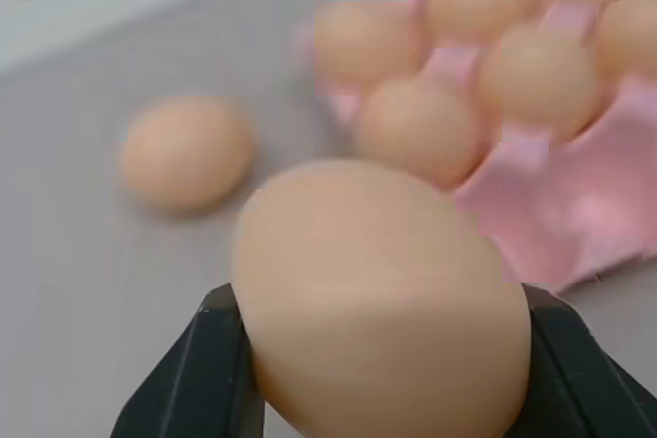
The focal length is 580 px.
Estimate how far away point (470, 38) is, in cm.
20.2
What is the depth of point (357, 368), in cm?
7.1
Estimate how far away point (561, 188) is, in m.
0.186
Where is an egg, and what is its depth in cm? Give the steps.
Pixel: (388, 324)
Edges: (253, 349), (513, 282)
Apparent span = √((513 - 253)² + (349 - 282)²) = 268 px
True span ≈ 3.6 cm
Distance from the camera = focal length × true span / apparent span = 580 × 3.6 / 268 = 7.8 cm
